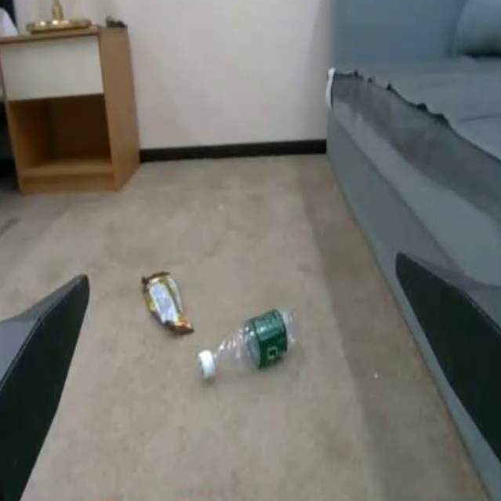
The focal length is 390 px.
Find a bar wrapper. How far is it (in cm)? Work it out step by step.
Location: (166, 302)
Endpoints: (150, 311), (181, 299)
Size in the image = sqrt((181 - 150)**2 + (311 - 299)**2) = 33 px
Physical size ~ 6.9 cm
Depth = focal length * physical size / size in the image = 390 * 6.9 / 33 = 81.5 cm
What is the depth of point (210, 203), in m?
1.285
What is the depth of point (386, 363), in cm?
63.8
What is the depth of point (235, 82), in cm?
162.8
